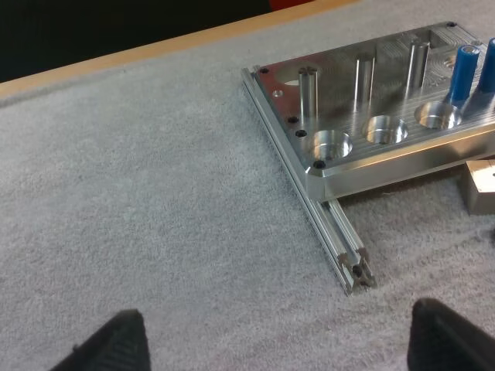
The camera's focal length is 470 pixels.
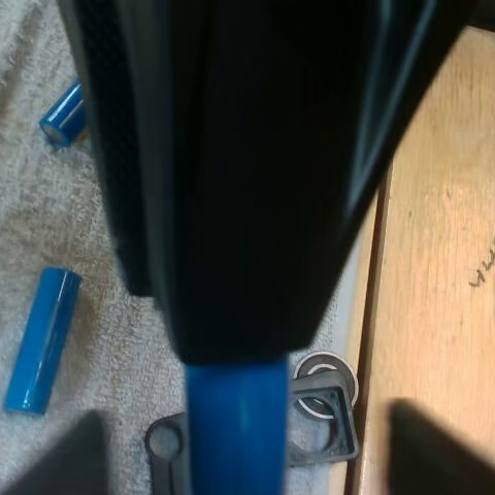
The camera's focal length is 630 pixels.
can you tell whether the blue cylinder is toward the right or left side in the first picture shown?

Right

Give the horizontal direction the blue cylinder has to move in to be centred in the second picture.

Right

